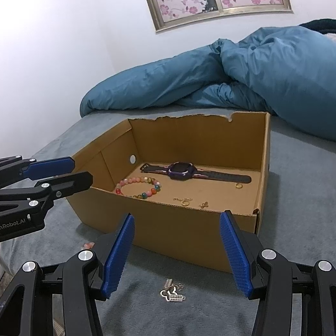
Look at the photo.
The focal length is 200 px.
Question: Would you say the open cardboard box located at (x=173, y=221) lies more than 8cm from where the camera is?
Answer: yes

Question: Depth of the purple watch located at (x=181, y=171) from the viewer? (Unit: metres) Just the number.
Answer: 0.373

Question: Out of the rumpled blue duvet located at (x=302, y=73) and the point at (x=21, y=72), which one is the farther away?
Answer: point at (x=21, y=72)

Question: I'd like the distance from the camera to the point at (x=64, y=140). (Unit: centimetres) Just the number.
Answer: 78.1

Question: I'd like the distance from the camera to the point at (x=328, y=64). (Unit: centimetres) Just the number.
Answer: 25.0

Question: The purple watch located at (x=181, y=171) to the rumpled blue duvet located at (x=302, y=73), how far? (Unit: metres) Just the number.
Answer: 0.325

